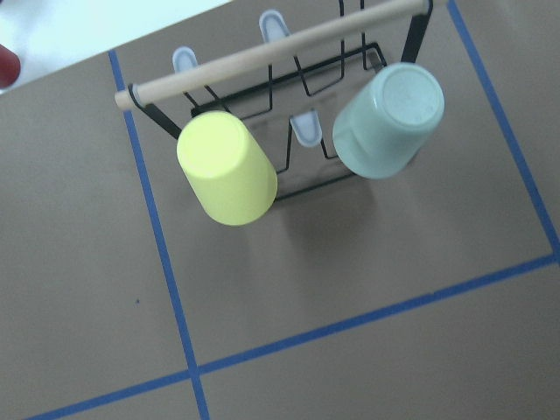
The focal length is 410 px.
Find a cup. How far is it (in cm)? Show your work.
Pixel: (380, 130)
Edges: (346, 165), (433, 77)
Apparent size = √((433 - 346)² + (165 - 77)²) = 124 px
Real size ≈ 8.9 cm
Depth = focal length × real size / apparent size = 410 × 8.9 / 124 = 29.4 cm
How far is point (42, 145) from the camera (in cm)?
48.6
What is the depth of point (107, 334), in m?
0.398
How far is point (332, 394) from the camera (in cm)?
37.5
